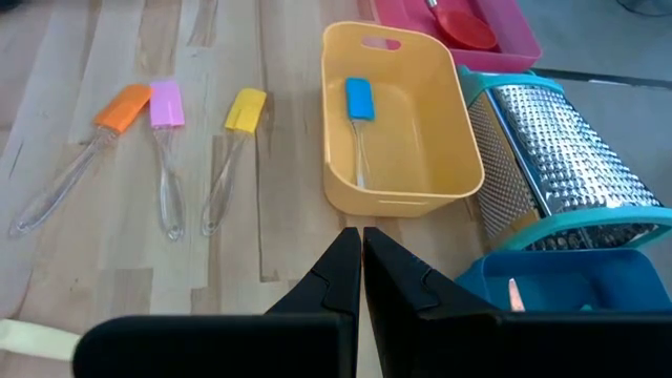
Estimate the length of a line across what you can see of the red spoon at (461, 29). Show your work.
Actual size ~ 9.7 cm
Edges: (435, 17), (495, 44)
Size in the image = sqrt((495 - 435)**2 + (44 - 17)**2) = 66 px
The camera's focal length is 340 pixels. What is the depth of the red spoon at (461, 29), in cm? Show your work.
Distance = focal length * actual size / size in the image = 340 * 9.7 / 66 = 50.0 cm
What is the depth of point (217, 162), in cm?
34.5
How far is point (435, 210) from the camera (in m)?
0.374
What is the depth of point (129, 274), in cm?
28.1
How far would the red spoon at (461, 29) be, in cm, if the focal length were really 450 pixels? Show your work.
Distance = focal length * actual size / size in the image = 450 * 9.7 / 66 = 66.1 cm
